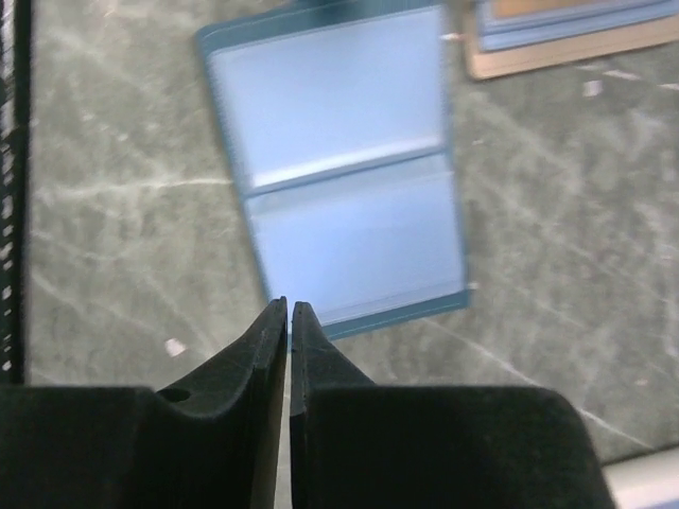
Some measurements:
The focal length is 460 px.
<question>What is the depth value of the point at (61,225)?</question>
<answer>Around 20.8 centimetres.</answer>
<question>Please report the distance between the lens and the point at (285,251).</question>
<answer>Roughly 21.5 centimetres from the viewpoint.</answer>
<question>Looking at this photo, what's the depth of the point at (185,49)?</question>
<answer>Its depth is about 19.5 centimetres.</answer>
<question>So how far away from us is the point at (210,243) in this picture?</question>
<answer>I'd estimate 22.2 centimetres.</answer>
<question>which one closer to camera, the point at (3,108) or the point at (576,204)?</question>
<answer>The point at (3,108), it seems.</answer>
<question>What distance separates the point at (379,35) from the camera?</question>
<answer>Its depth is about 18.8 centimetres.</answer>
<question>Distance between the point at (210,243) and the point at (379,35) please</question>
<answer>About 12.0 centimetres, straight-line.</answer>
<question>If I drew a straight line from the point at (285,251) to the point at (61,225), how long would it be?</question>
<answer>About 10.7 centimetres, straight-line.</answer>
